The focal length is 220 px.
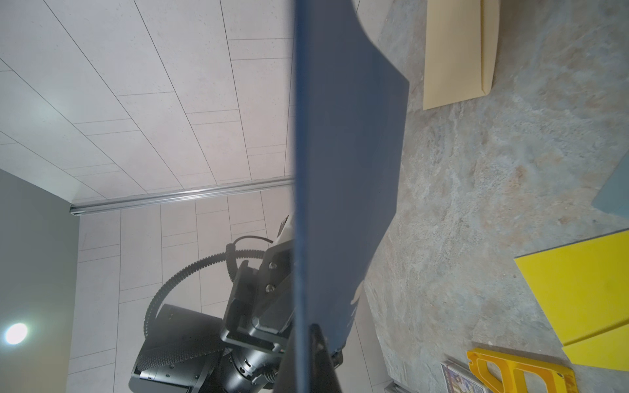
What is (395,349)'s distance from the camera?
0.62m

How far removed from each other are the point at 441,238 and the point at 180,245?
0.81m

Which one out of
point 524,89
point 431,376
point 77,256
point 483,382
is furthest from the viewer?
point 77,256

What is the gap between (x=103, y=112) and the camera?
1.669 feet

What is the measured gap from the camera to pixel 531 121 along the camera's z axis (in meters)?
0.25

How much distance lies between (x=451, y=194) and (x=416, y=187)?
0.08 metres

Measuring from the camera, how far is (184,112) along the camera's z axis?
55.3 centimetres

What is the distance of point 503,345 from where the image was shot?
0.32 m

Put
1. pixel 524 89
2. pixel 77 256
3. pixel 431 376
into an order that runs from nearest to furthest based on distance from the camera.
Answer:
pixel 524 89 < pixel 431 376 < pixel 77 256

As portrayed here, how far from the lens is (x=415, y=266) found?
483mm

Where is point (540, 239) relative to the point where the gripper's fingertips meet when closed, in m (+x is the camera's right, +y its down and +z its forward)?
(0.274, -0.017, 0.160)

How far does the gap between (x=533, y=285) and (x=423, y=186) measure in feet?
0.68

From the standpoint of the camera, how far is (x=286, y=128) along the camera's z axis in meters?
0.69

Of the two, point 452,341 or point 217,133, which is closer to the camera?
point 452,341

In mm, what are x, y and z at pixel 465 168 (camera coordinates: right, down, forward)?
(245, -57, 335)

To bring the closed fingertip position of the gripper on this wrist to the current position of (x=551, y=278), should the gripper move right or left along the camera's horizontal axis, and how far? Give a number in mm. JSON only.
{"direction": "right", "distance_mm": 280}

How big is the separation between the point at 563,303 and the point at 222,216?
2.828 feet

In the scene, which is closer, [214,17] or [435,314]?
[214,17]

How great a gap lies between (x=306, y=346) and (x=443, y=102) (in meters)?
0.41

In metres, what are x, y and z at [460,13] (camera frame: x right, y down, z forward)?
(0.216, -0.252, 0.305)

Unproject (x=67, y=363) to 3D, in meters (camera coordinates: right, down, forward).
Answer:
(-0.713, 0.432, 0.659)

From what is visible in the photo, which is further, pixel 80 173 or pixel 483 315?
pixel 80 173

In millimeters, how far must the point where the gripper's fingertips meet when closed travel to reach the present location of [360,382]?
789

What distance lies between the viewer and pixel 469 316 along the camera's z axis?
1.198ft

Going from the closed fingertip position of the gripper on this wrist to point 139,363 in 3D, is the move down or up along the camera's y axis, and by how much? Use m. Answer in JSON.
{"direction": "down", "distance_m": 0.086}

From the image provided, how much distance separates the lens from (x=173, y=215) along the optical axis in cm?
84.0

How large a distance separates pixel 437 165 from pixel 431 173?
0.061 ft
